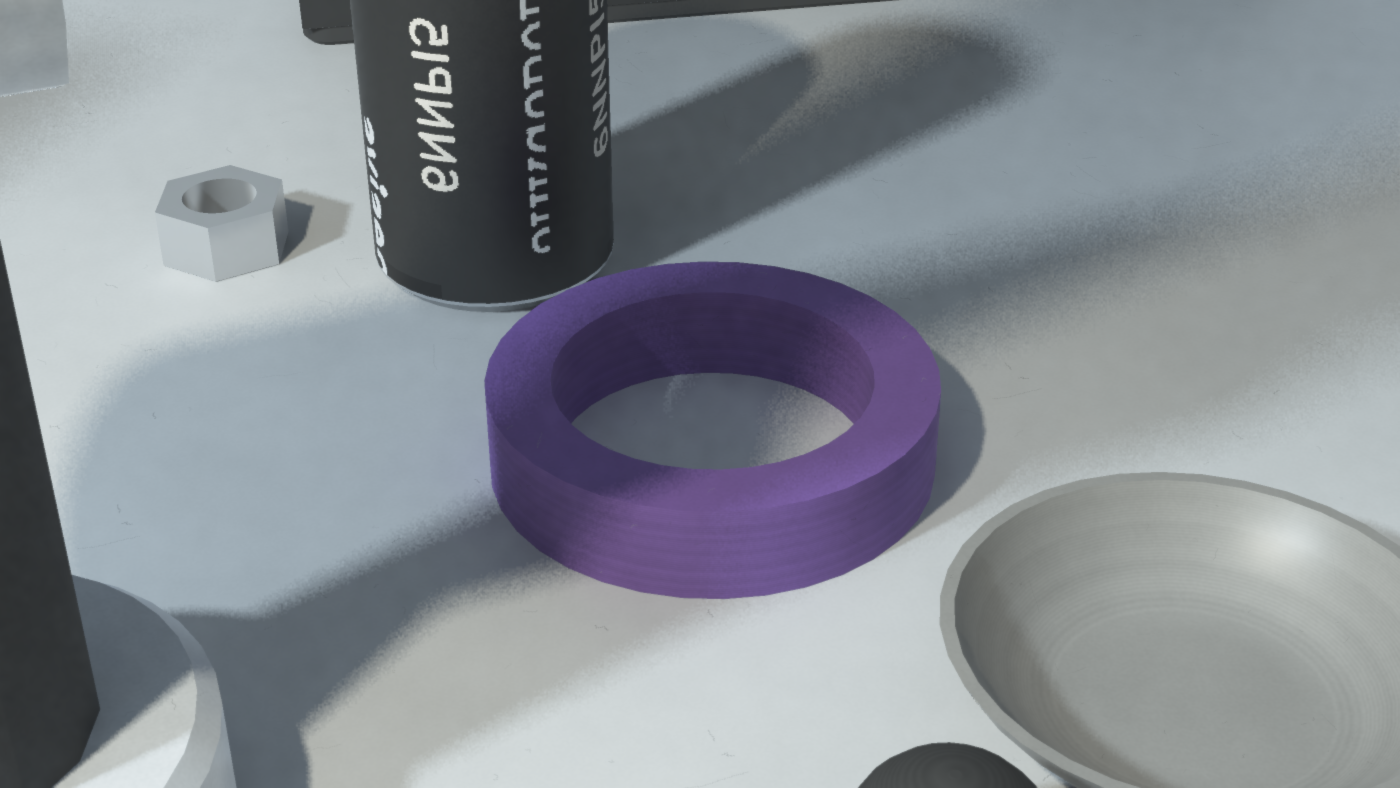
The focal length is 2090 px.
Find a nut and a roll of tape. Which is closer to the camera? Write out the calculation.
Nut: at (222, 223), depth ≈ 56.8 cm
Roll of tape: at (712, 510), depth ≈ 44.7 cm
Comparison: 44.7 < 56.8
Closer: roll of tape
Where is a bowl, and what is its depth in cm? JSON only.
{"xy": [1183, 635], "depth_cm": 44.4}
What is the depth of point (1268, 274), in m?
0.578
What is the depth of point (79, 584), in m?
0.409
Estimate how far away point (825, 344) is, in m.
0.517
